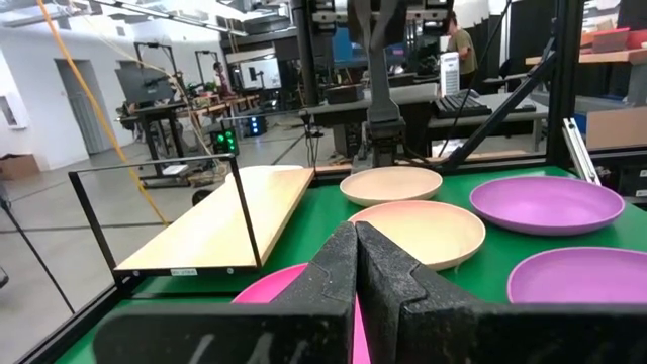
Compared with the jaws, is the pink plate at x=266, y=288 on the left or the right?
=> left
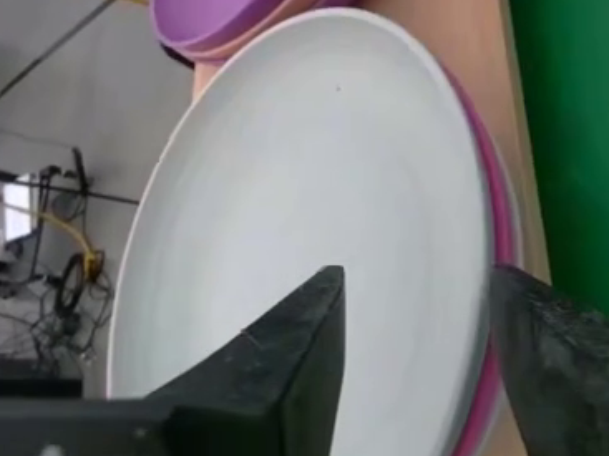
Compared with the jaws, is the white plate at x=319, y=173 on the left or the right?
=> left
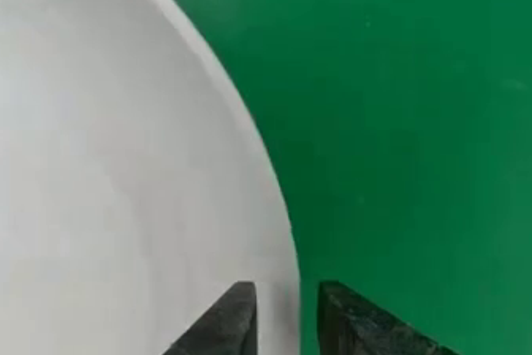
Compared with the jaws, is the white plate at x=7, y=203 on the left or the right?
=> left
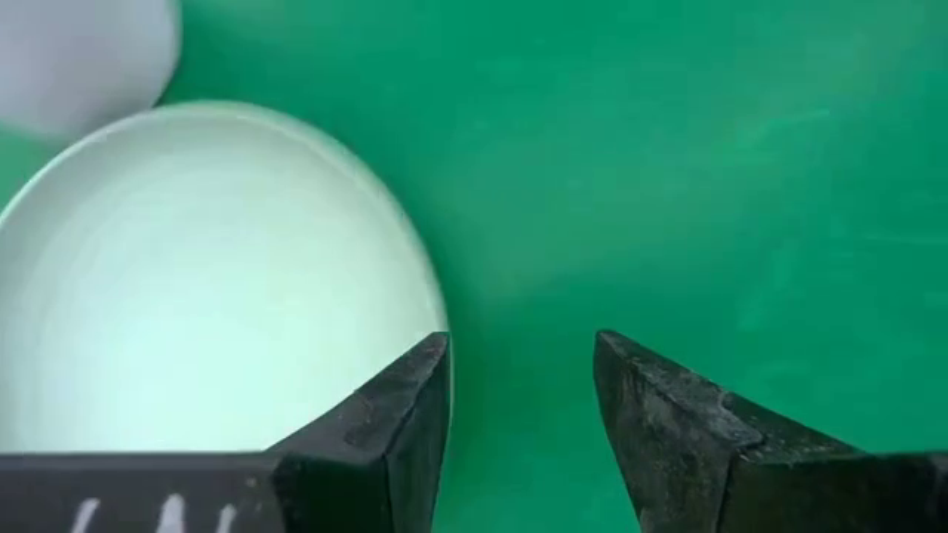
Compared with the jaws, is the white plate at x=218, y=287 on the left or the right?
=> left
